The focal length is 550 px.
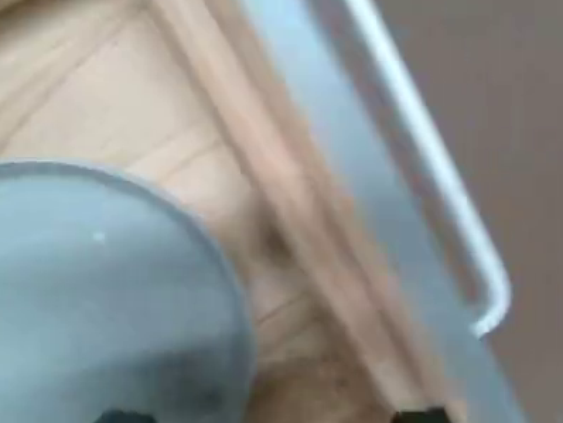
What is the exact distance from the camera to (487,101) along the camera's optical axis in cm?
47.3

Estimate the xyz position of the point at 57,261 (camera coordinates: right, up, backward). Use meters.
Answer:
(-0.105, -0.023, -0.261)

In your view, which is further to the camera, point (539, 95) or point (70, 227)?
point (539, 95)

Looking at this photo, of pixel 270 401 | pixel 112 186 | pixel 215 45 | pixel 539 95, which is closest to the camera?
pixel 215 45

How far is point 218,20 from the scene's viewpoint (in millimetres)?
177

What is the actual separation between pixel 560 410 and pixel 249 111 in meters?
0.505

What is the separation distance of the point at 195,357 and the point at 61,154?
117 mm

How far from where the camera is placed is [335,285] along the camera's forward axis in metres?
0.203

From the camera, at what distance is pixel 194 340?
0.269m

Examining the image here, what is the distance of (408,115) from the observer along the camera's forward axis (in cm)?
20.3

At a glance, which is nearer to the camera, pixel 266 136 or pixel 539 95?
pixel 266 136

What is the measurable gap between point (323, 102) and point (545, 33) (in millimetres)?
410

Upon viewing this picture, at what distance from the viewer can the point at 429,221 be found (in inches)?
18.79

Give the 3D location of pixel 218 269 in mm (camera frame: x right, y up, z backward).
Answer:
(-30, -28, -267)

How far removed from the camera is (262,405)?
11.70 inches

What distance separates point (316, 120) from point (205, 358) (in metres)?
0.162

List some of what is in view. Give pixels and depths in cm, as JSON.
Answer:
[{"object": "pale round IKEA plate", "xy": [26, 313], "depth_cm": 26.0}]

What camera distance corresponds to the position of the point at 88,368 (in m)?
0.265
